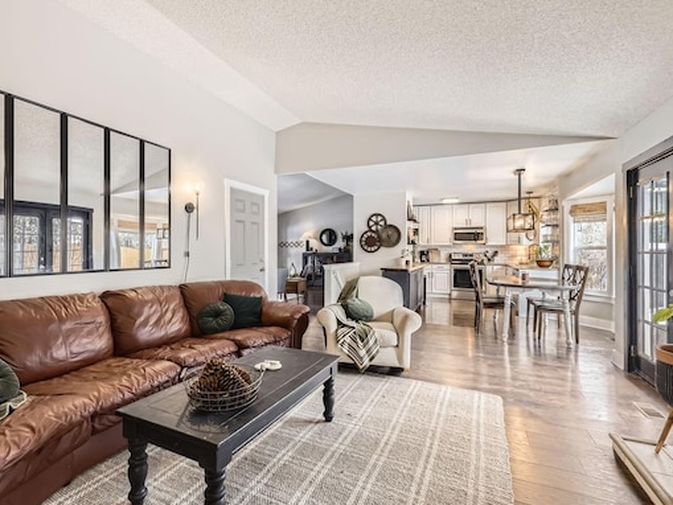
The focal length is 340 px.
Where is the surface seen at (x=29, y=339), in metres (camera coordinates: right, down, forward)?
(-1.84, 0.52, 1.94)

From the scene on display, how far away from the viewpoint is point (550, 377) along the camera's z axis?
131 inches

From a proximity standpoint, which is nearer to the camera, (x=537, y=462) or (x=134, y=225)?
(x=537, y=462)

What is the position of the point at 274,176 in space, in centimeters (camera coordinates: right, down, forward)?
(-96, -115, 515)

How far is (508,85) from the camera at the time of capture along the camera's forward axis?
9.43 ft

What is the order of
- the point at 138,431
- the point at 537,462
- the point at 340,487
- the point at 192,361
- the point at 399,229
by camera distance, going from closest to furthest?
the point at 138,431
the point at 340,487
the point at 537,462
the point at 192,361
the point at 399,229

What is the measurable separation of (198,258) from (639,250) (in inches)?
175

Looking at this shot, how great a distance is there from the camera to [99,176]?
2741 millimetres

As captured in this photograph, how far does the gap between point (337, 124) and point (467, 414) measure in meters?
3.75

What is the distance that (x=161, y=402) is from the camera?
5.23 feet

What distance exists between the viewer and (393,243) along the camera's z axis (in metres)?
6.41

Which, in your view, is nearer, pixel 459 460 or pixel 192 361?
pixel 459 460

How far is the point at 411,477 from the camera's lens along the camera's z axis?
5.97 feet

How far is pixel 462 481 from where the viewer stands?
5.93ft

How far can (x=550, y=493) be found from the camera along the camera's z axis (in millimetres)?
1762

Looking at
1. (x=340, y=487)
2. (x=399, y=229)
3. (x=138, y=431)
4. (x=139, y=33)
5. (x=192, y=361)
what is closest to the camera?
(x=138, y=431)

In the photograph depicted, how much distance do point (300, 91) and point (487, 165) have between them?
265cm

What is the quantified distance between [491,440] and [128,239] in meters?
3.21

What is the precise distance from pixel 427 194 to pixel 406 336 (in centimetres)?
441

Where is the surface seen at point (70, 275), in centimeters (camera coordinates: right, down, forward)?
(-205, 18, 252)

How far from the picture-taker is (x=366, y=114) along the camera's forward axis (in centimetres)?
409

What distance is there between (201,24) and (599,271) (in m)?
6.18

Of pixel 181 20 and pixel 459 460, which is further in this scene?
pixel 181 20
